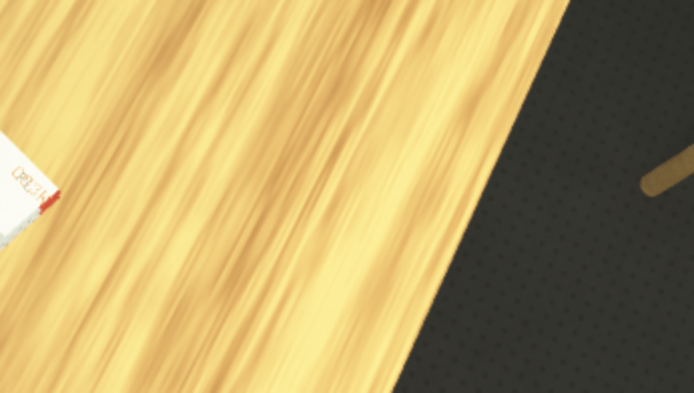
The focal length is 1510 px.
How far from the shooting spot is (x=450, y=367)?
172.2cm

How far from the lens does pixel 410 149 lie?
0.77 m

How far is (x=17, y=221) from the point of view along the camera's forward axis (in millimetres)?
703

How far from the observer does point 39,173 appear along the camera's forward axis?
0.71 m
